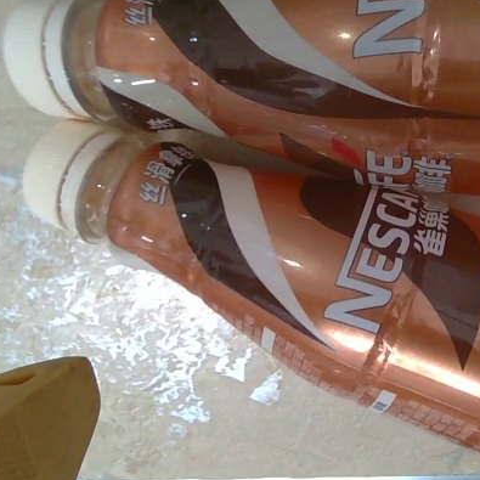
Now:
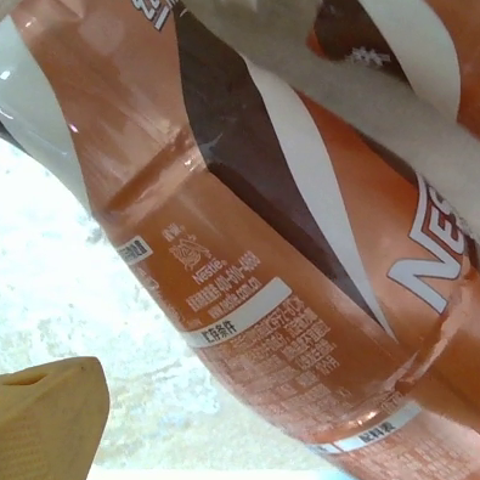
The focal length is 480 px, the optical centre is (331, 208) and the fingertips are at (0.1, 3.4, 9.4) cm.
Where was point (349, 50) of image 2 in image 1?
[146, 122]
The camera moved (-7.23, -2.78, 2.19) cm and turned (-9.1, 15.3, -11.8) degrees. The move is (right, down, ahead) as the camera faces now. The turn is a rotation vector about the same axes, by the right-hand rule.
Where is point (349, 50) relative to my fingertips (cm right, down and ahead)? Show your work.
Same point in image 1: (146, 122)
Lens distortion: small
Without the rotation = (146, 122) rotated by (9.1, -15.3, 11.8) degrees = (-1, -40)
Shift in x = -1 − 349 = -350 px
Pixels from centre = -1 − 331 = -332 px
Depth = (focal length × move right − pixels from centre × move ahead) ÷ shift = (480 × (-7.23) − (-332) × 2.19) ÷ (-350) = (-3470.4 − (-727.08)) ÷ (-350) = -2743.32 ÷ (-350) = 7.8 cm
Right of the camera = (x − centre x) × depth ÷ focal length = (349 − 331) × 7.8 ÷ 480 = 0.3 cm
Down from the camera = (y − centre y) × depth ÷ focal length = (50 − 208) × 7.8 ÷ 480 = -2.6 cm
From the fingertips = (right, down, depth) − fingertips = (0.3, -2.6, 7.8) − (0.1, 3.4, 9.4) = (0.2, -6.0, -1.6) cm
If I closed now, would that point be between the fingertips? no
